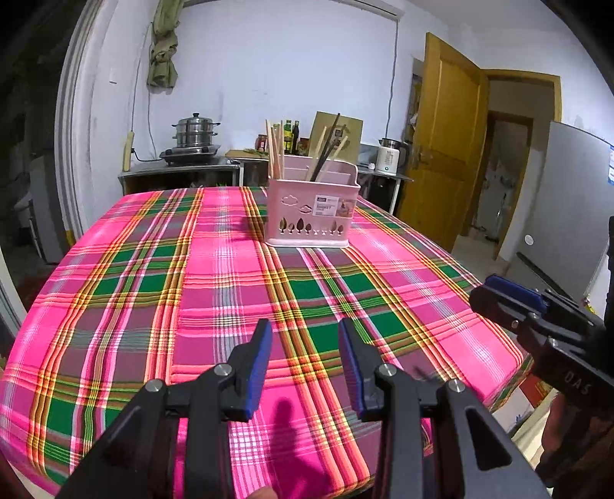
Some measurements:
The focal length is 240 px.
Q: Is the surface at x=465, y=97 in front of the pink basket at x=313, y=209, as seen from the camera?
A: nope
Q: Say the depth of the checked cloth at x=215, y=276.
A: The distance between the lens and the checked cloth at x=215, y=276 is 29 cm.
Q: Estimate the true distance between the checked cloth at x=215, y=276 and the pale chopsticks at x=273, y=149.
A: From the checked cloth at x=215, y=276 to the pale chopsticks at x=273, y=149 it is 20 cm.
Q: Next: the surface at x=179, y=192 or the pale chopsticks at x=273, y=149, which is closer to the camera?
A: Of the surface at x=179, y=192 and the pale chopsticks at x=273, y=149, the one in front from the camera's view is the pale chopsticks at x=273, y=149.
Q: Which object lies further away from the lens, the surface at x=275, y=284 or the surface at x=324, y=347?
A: Seen from the camera, of the surface at x=275, y=284 and the surface at x=324, y=347 the further one is the surface at x=275, y=284.
